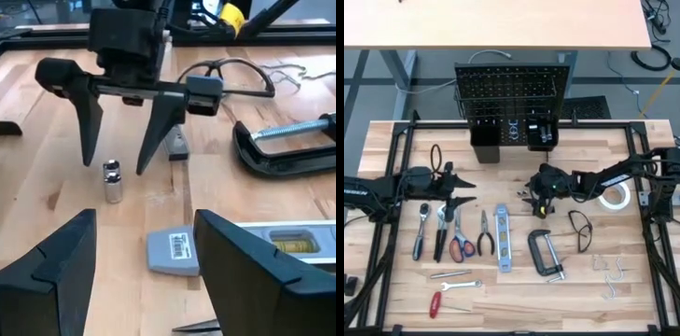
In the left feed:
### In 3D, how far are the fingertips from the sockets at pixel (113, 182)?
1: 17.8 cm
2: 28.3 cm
1

